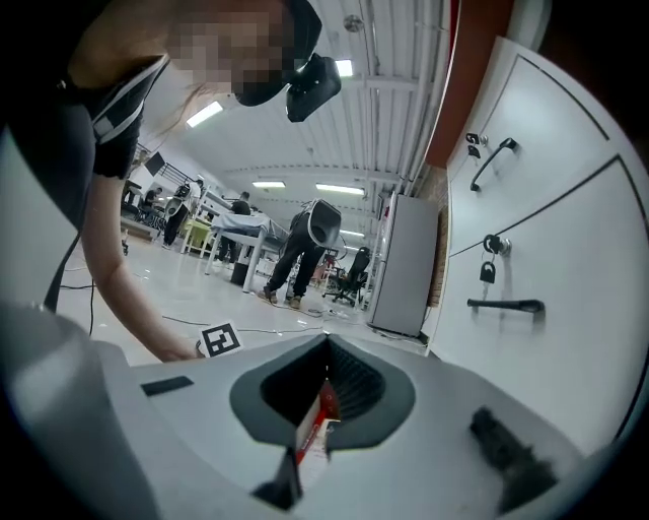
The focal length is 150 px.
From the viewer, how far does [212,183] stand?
455.3 centimetres

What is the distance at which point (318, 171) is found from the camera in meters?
3.37

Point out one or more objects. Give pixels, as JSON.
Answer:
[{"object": "cabinet", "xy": [548, 253]}, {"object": "red-and-white slip", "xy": [315, 420]}]

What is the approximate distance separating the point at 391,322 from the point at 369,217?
352.1cm

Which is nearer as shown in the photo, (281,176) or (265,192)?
(281,176)

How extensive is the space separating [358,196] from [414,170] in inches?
75.54

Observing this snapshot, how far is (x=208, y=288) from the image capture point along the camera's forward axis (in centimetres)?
111.0

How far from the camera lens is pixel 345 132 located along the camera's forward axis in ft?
7.57

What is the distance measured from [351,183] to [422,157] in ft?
6.20

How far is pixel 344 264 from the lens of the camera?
176.36 inches

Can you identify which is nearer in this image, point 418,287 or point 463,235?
point 463,235

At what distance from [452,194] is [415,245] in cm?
134.2

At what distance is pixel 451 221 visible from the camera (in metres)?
0.28

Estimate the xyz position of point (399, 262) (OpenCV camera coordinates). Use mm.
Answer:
(712, 32, 1477)

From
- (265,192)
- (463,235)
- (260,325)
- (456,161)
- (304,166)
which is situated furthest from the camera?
(265,192)

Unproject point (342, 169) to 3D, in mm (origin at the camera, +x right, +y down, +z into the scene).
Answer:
(307, -2083, 3232)

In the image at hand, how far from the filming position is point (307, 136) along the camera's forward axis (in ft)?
8.45

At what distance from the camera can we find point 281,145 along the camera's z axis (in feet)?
9.62
